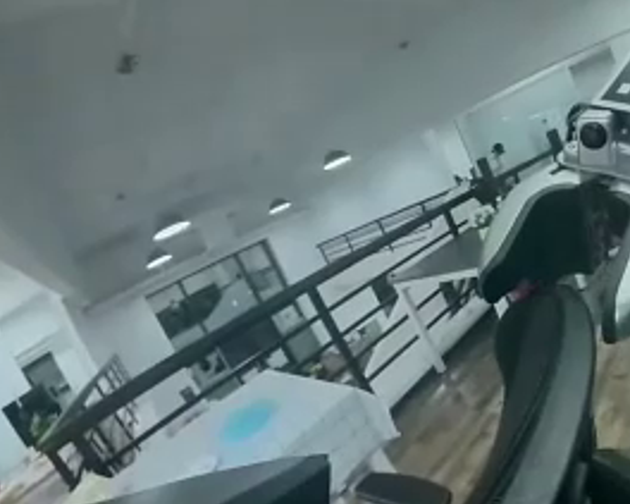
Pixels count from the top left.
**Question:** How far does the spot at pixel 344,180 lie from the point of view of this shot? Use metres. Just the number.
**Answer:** 6.51

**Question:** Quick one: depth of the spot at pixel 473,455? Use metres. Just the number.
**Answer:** 1.43

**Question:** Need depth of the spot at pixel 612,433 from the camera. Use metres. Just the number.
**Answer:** 0.99

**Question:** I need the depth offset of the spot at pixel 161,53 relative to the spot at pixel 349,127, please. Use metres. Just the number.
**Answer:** -2.77

